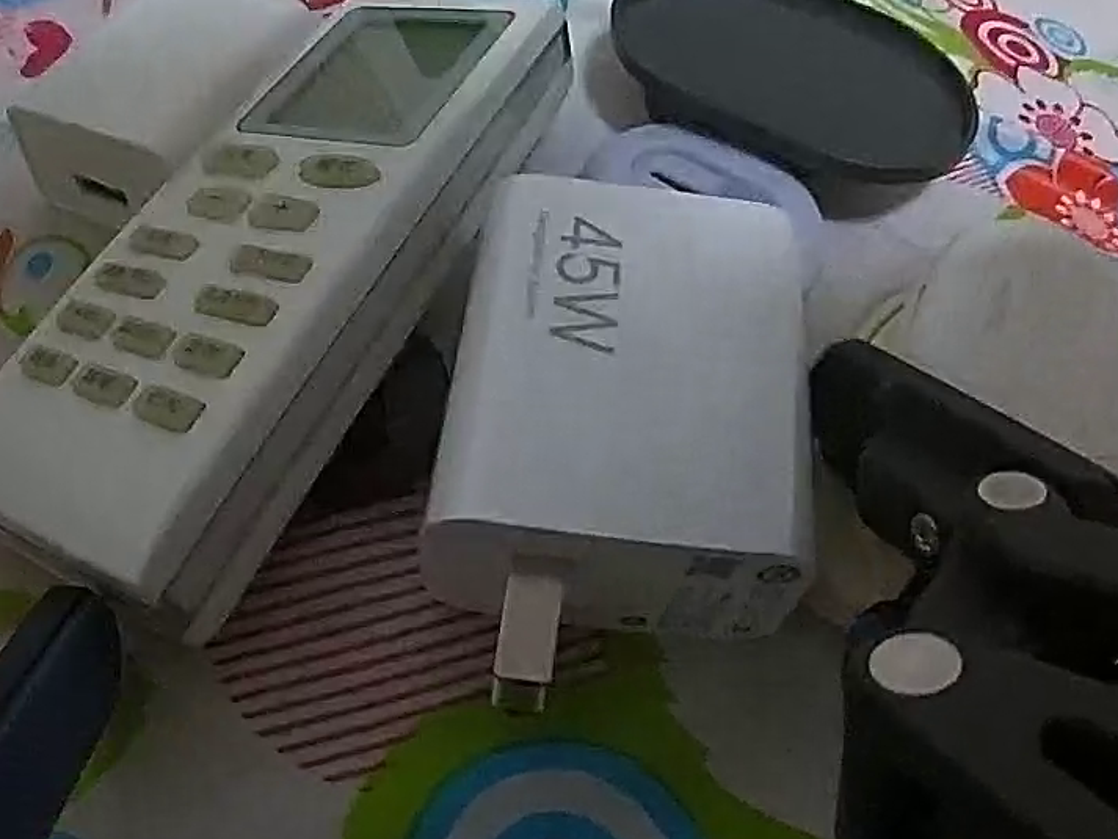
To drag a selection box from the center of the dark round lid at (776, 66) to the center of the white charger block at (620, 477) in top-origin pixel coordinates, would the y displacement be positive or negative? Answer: positive
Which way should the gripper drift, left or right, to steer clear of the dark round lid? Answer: left
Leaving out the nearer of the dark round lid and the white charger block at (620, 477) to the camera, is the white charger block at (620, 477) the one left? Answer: no
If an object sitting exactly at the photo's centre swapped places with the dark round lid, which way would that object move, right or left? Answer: right
